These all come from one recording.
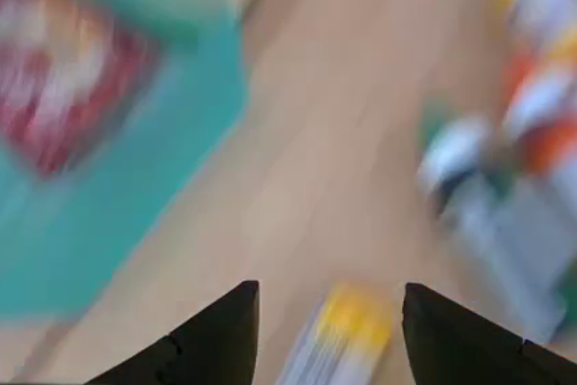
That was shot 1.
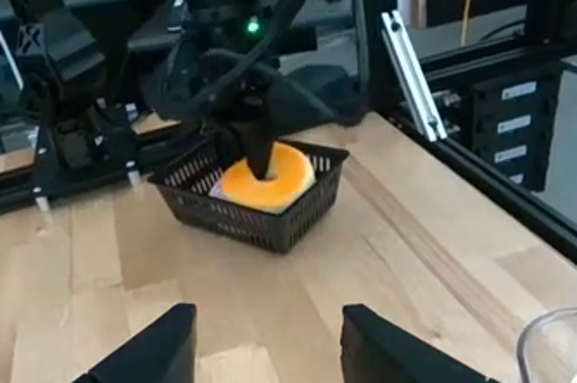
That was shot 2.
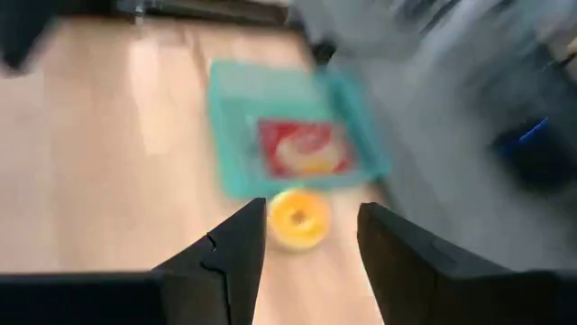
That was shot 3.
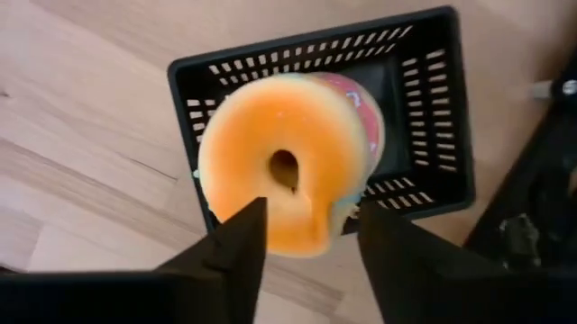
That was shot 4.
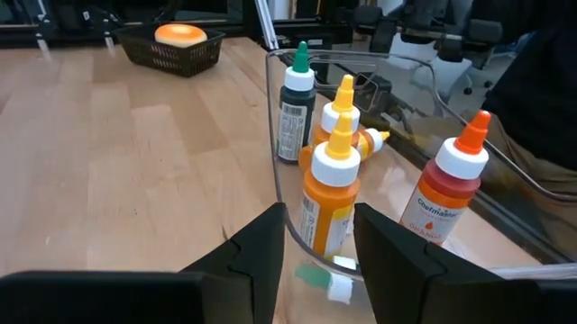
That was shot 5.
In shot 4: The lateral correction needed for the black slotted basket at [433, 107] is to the right.
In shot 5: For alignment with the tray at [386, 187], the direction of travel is right.
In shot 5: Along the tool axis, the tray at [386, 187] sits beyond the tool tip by 18.6 cm.
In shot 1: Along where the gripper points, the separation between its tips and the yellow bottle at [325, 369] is 5.0 cm.
